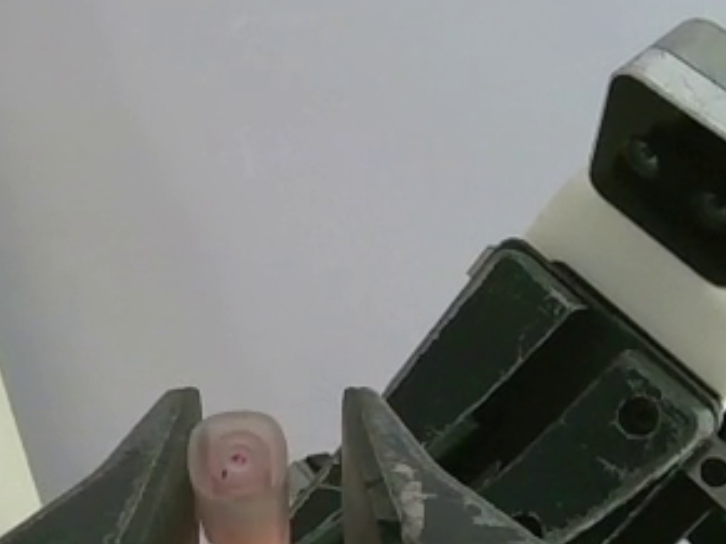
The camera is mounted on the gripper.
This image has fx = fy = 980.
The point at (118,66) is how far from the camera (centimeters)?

79.4

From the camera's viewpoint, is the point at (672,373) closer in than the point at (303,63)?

Yep

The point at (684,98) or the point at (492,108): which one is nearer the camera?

point at (684,98)

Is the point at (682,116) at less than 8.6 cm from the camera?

Nope

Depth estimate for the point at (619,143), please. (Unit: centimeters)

20.8

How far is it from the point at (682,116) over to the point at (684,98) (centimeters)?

0.3

